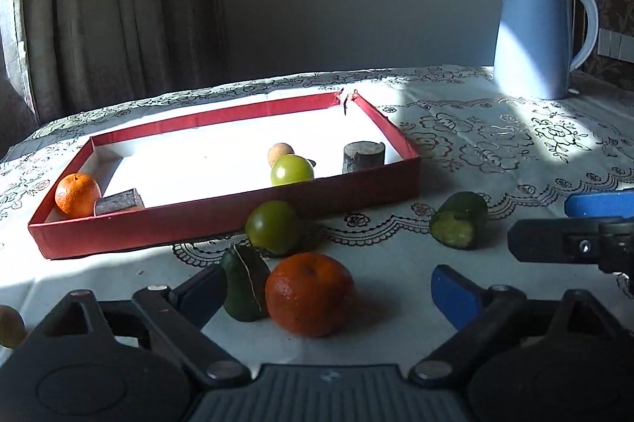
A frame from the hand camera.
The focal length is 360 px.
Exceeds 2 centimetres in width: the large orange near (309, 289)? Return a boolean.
True
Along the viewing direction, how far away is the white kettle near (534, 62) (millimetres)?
515
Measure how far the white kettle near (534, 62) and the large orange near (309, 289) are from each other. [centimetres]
57
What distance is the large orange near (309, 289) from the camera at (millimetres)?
156
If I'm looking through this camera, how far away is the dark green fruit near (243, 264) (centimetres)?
18
